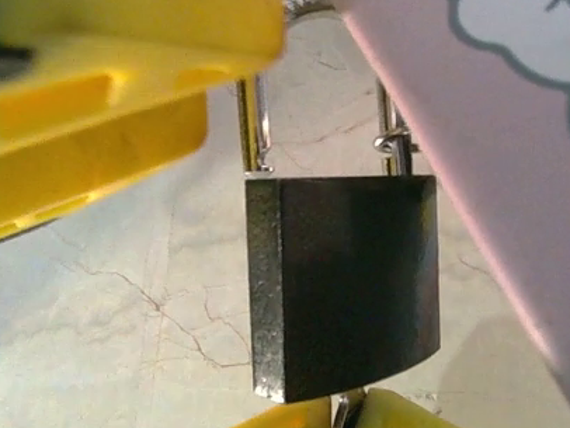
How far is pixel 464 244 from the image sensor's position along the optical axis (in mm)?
122

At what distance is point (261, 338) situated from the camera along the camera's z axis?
7.4 cm

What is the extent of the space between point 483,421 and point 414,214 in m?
0.052

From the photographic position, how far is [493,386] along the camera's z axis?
108 millimetres

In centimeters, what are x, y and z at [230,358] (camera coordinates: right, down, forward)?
(-1.4, 3.9, 14.9)

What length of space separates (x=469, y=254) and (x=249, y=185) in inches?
2.59

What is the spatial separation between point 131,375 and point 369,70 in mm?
113

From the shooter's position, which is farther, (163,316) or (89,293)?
(89,293)

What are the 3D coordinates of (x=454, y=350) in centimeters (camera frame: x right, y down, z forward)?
(3.6, 2.9, 11.6)

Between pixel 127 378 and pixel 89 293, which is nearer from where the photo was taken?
pixel 127 378

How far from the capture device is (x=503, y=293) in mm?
113

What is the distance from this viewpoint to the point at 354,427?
7.8 centimetres

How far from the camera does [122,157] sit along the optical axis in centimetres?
9.7

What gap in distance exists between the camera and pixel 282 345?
0.072 meters

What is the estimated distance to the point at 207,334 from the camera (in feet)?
0.512

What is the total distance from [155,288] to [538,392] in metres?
0.115

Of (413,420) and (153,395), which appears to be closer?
(413,420)
